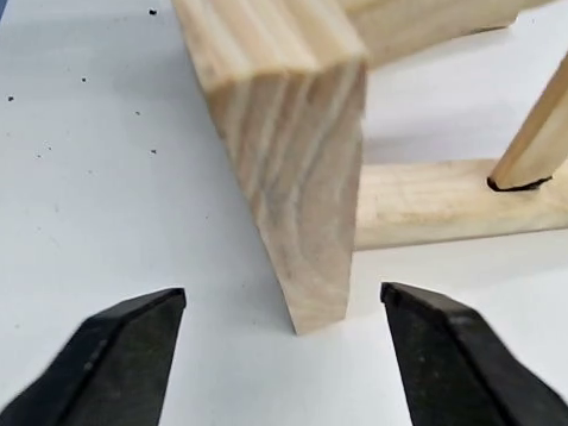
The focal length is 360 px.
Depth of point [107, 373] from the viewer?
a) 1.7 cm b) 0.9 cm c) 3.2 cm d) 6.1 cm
d)
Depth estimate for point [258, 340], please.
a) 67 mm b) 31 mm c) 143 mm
c)
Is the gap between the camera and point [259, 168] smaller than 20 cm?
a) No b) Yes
b)
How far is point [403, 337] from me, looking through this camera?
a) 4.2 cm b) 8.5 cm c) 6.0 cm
b)
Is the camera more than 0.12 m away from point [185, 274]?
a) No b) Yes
b)
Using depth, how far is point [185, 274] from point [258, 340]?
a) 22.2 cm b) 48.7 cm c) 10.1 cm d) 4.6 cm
d)
